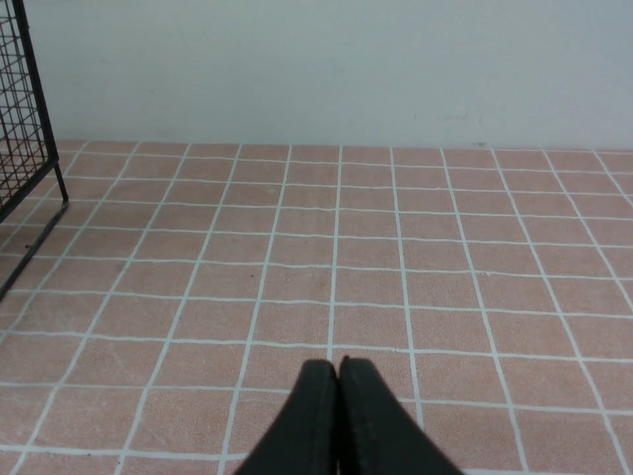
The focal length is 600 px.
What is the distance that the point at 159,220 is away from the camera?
1.766 feet

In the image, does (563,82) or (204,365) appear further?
(563,82)

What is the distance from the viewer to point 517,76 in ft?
2.02

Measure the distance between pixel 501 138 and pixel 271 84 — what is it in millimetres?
257

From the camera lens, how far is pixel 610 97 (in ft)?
2.06

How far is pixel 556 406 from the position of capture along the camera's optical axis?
9.9cm

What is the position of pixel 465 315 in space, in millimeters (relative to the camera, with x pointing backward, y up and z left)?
(-435, -56, -108)

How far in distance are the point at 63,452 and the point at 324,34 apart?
438 millimetres

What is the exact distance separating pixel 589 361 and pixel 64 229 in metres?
0.43

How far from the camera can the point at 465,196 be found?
0.58 m

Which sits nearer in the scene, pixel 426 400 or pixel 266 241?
pixel 426 400

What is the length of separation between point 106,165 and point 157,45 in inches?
5.25

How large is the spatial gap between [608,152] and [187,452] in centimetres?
56.5

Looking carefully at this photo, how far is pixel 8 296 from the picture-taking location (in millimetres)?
441

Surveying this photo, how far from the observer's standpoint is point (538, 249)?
510mm

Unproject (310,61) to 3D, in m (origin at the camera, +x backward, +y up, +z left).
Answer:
(-0.609, 0.178, 0.006)

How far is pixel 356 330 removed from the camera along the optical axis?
41.8cm

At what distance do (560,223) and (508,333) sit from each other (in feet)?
0.57

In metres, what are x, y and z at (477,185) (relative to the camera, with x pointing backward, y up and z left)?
(-0.603, 0.052, -0.161)

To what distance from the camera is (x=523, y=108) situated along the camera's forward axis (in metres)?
0.64

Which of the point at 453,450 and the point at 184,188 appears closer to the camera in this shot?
the point at 453,450
